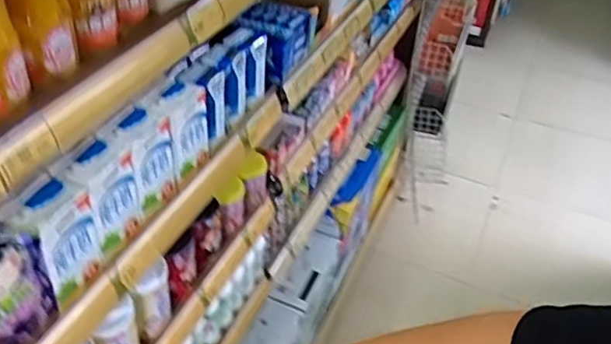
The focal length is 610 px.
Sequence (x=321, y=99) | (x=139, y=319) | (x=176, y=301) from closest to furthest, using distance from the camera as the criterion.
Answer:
(x=139, y=319), (x=176, y=301), (x=321, y=99)

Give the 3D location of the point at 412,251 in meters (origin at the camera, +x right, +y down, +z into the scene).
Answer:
(0.351, 0.259, 2.054)

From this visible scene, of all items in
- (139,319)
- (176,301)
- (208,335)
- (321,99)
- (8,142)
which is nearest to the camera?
(8,142)

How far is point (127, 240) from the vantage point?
0.635 meters

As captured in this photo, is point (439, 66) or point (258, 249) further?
point (439, 66)

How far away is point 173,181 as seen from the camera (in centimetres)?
68.7

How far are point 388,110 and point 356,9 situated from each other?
70.3 cm

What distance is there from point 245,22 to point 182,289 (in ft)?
1.252

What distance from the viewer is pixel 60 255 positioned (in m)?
0.541

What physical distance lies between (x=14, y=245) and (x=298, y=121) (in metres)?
0.631

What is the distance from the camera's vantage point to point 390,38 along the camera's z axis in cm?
153.8

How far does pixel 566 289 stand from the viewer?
2.045m

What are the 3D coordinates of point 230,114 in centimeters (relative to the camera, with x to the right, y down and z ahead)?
(-9.6, -7.4, 77.8)

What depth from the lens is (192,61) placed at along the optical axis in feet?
2.436

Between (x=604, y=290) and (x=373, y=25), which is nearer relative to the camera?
(x=373, y=25)

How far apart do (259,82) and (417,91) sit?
117.6cm

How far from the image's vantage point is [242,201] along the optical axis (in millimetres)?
930

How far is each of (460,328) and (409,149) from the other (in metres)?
1.805

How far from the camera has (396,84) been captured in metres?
1.782

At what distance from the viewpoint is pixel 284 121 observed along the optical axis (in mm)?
1026

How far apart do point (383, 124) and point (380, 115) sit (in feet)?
0.254

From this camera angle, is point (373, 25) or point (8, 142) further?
point (373, 25)

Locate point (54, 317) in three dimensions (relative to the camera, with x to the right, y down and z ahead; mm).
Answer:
(-230, 133, 562)
